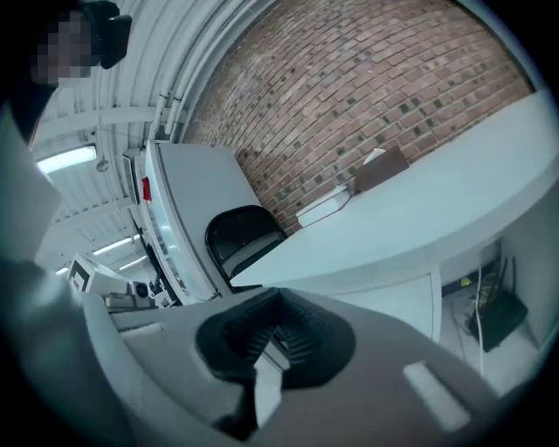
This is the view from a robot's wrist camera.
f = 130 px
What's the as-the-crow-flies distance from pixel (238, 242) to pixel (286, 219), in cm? about 39.2 centimetres
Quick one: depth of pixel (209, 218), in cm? about 56.9 centimetres
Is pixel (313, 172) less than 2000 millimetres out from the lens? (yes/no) yes
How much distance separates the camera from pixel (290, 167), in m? about 0.752 metres
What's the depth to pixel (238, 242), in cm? about 58.1 centimetres
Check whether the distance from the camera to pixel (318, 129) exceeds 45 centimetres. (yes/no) yes
